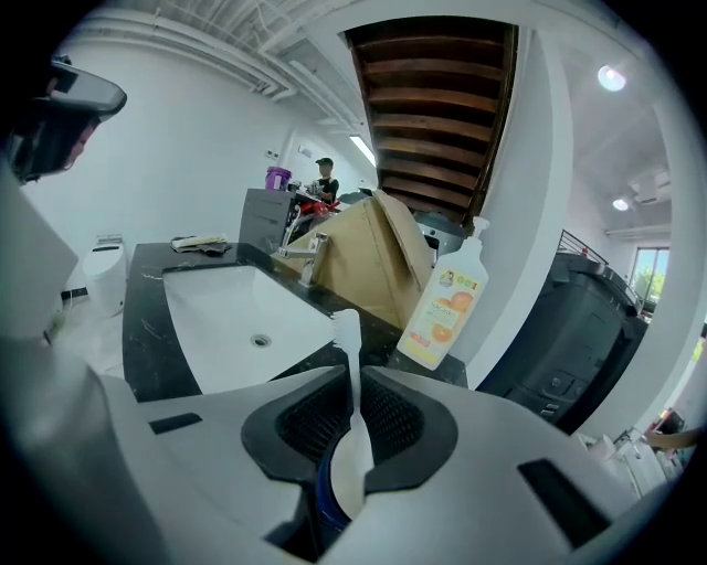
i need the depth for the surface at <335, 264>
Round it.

49 cm

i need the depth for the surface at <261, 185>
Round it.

198 cm

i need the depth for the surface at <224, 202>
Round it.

170 cm

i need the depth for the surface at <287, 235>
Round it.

77 cm

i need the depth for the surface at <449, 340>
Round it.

27 cm

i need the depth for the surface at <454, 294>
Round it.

25 cm

